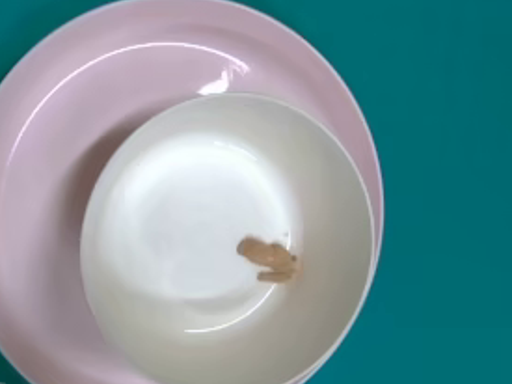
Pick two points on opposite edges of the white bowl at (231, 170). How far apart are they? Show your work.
True size ≈ 12.0 cm
Opposite edges: (159, 383), (295, 111)
Apparent size = √((295 - 159)² + (383 - 111)²) = 304 px
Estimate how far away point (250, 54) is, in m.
0.26
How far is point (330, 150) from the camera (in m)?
0.24
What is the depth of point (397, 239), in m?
0.31
